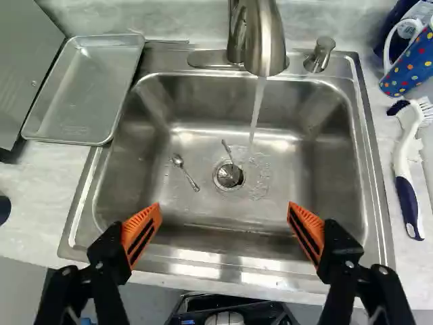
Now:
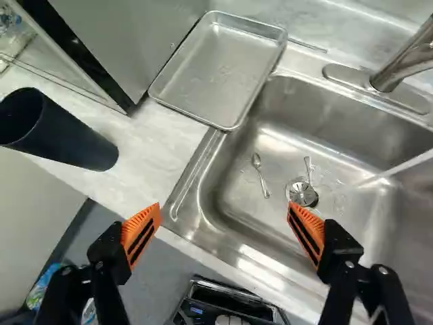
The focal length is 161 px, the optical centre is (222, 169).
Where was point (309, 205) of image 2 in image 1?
[238, 183]
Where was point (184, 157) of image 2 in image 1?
[71, 184]
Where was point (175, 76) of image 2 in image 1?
[51, 109]
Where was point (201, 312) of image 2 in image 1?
[192, 322]
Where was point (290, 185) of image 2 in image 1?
[216, 171]
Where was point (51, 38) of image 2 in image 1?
out of view
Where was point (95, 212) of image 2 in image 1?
hidden
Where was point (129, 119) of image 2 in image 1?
[12, 166]
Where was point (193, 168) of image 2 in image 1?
[82, 193]
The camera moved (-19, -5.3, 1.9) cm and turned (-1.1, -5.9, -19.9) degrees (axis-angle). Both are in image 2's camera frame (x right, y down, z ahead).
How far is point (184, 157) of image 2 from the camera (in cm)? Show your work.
Same point in image 1: (71, 184)
Lens distortion: small
With the camera's turn undone = (71, 184) rotated by (1.1, 5.9, 19.9) degrees = (103, 135)
Shift in x = 103 - 184 = -81 px
Pixels from centre = 103 - 222 = -119 px
Depth = (focal length * move right - pixels from centre * move ahead) / shift = (161 * (-19) - (-119) * 1.9) / (-81) = (-3059 - (-226.1)) / (-81) = -2832.9 / (-81) = 35.0 cm
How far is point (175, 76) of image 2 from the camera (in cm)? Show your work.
Same point in image 1: (51, 109)
Lens distortion: too large to triangulate
Estimated depth ~ 40.3 cm
